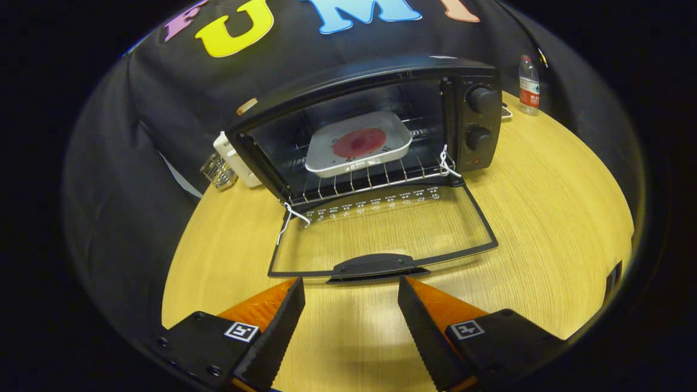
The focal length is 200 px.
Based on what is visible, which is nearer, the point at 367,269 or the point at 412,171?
the point at 367,269

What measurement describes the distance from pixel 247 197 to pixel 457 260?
1.418ft

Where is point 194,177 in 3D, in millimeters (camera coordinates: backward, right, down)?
(-783, -781, -121)

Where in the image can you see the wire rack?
[367, 182]

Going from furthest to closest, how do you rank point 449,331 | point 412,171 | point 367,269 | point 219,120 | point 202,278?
1. point 219,120
2. point 202,278
3. point 412,171
4. point 367,269
5. point 449,331

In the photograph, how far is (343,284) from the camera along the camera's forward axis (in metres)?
0.22

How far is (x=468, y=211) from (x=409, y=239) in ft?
0.31

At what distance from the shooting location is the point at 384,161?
24.0 cm

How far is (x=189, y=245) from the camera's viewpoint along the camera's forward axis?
393 millimetres

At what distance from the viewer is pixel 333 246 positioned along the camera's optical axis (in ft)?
0.87

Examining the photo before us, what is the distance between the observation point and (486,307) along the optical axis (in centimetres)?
14.1

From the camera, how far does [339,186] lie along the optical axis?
10.18 inches

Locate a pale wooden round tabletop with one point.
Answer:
(537, 179)

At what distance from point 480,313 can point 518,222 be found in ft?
0.66

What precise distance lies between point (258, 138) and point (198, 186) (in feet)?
2.91

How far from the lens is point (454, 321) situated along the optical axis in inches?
2.79

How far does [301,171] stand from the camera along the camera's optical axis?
1.130 ft

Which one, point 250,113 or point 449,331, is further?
point 250,113

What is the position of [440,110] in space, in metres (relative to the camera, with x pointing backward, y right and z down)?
(-0.201, 0.110, -0.119)
